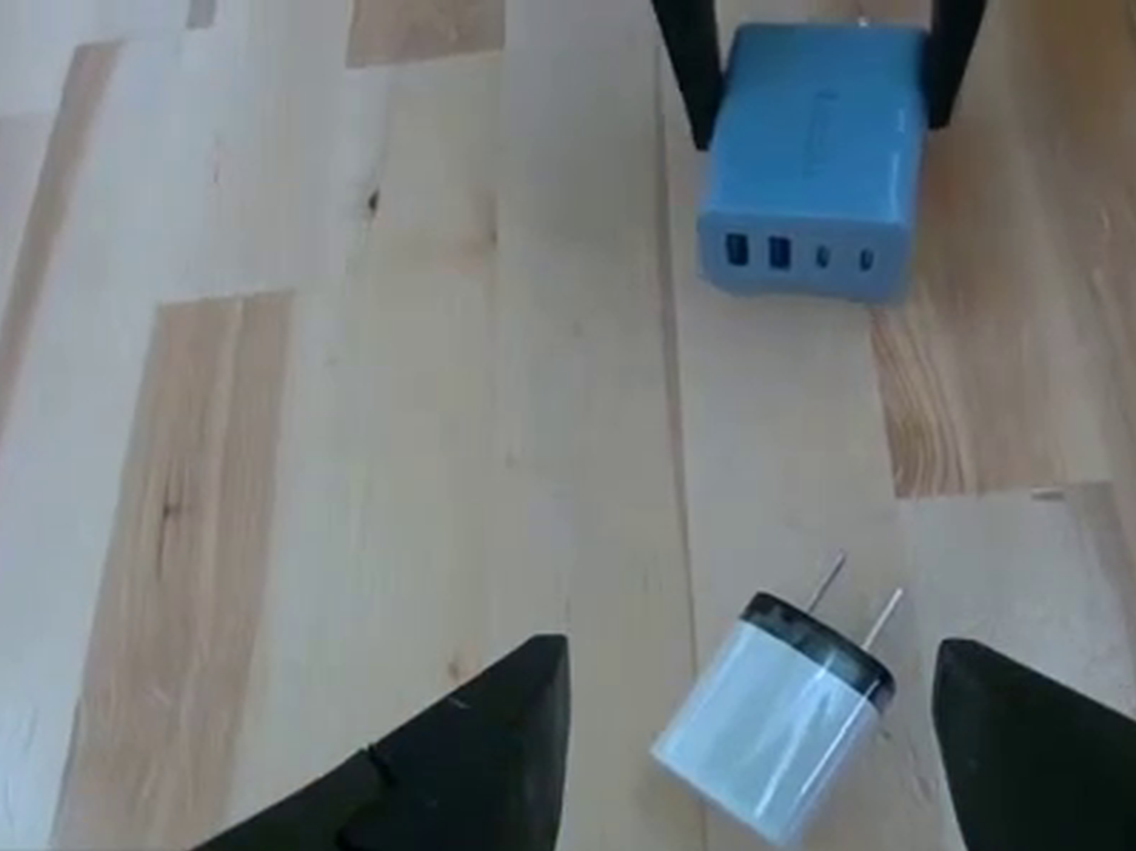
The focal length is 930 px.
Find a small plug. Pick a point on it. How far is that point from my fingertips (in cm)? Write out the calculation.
Where the fingertips would meet: pixel (755, 677), depth: about 10.9 cm
Small plug: pixel (774, 729), depth: about 14.8 cm
Ahead = object depth - fingertip depth = 14.8 - 10.9 = 3.9 cm
Right of the fingertips: about 0.7 cm
Down from the fingertips: about 1.5 cm
Distance = sqrt(ahead^2 + right^2 + down^2) = sqrt(3.9^2 + 0.7^2 + 1.5^2) = 4.2 cm
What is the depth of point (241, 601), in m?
0.201
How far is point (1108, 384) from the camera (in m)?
0.196
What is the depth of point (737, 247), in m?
0.200
